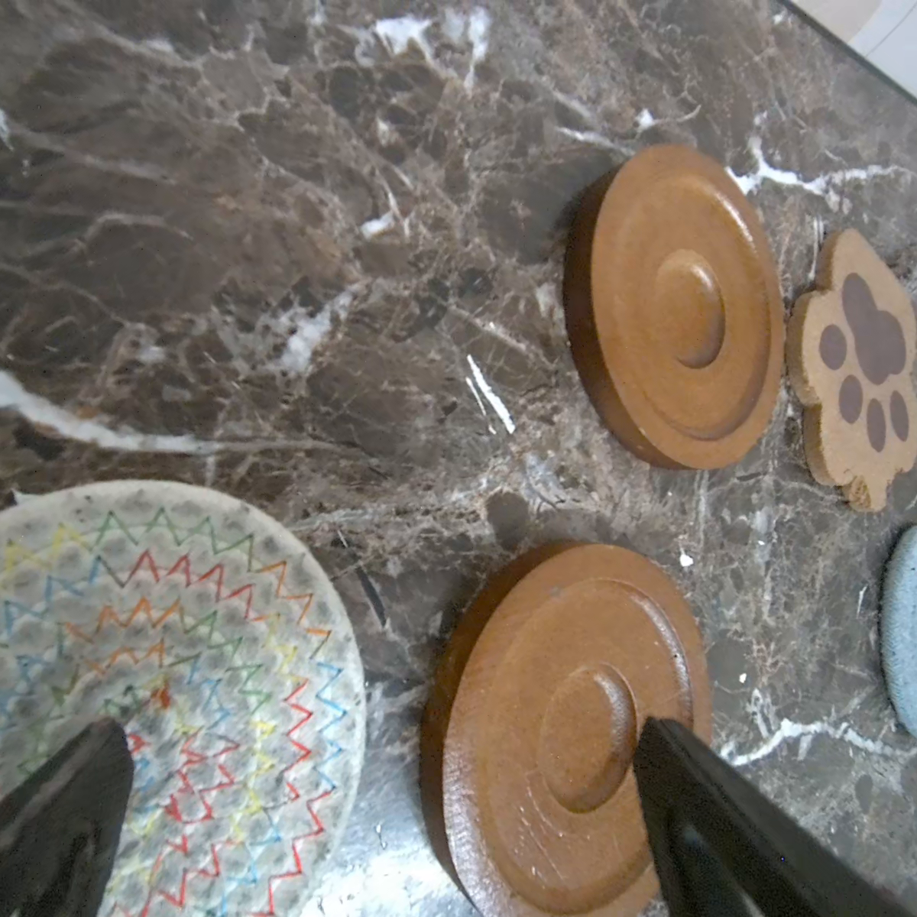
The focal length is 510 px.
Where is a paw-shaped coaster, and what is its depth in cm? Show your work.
Position in the image: (852, 326)
Edge pixels: (847, 229), (859, 509)
Size in the image = √((859 − 847)² + (509 − 229)²) = 280 px
True size ≈ 12.7 cm
Depth = focal length × true size / size in the image = 510 × 12.7 / 280 = 23.1 cm
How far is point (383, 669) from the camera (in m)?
0.137
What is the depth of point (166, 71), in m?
0.119
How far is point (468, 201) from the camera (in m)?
0.156
